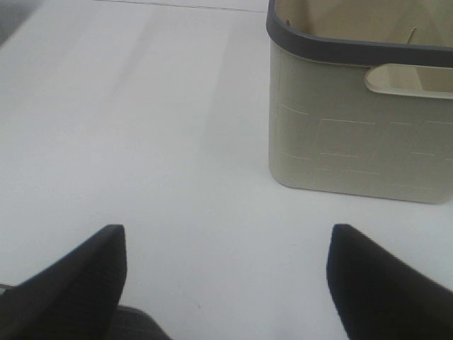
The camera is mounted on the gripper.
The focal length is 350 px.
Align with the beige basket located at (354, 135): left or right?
Right.

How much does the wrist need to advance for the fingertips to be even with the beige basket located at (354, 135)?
About 21.5 centimeters.

